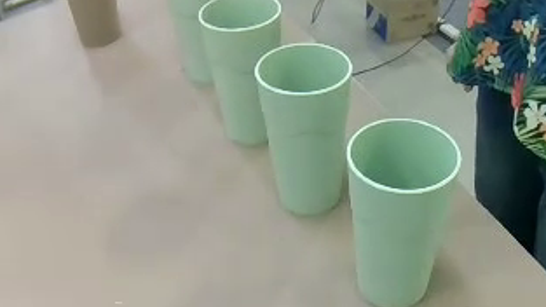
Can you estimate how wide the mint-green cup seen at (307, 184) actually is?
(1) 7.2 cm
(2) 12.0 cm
1
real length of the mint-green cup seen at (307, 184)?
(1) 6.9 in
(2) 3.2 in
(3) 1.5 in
1
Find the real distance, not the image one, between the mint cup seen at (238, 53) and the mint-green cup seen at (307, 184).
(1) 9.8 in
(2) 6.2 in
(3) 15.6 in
2
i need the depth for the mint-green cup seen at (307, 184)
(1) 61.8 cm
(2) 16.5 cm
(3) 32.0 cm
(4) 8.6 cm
1
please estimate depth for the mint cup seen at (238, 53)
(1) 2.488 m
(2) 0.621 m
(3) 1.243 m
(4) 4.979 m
2
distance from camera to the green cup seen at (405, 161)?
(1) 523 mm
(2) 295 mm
1
